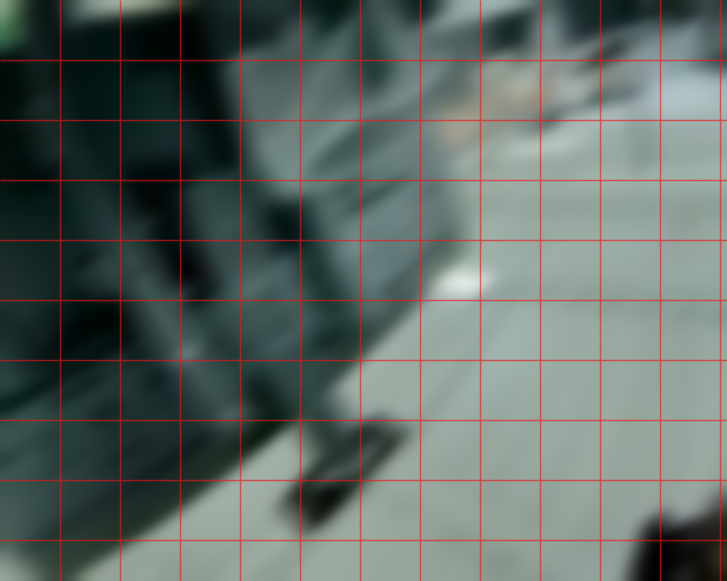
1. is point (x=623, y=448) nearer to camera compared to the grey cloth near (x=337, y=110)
no
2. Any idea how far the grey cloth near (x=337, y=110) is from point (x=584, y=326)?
It comes to 2.4m.
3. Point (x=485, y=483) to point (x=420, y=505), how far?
Roughly 0.3m.
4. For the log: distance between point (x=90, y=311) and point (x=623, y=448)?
Roughly 2.0m in a straight line.
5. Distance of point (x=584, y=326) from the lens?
It's 2.0m away.
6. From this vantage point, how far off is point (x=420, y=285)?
The depth is 0.8m.
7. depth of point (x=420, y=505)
About 1.4m.
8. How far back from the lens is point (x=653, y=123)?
Close to 3.1m.
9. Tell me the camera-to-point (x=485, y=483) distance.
Close to 1.5m.
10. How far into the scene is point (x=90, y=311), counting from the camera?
Somewhere near 0.3m.
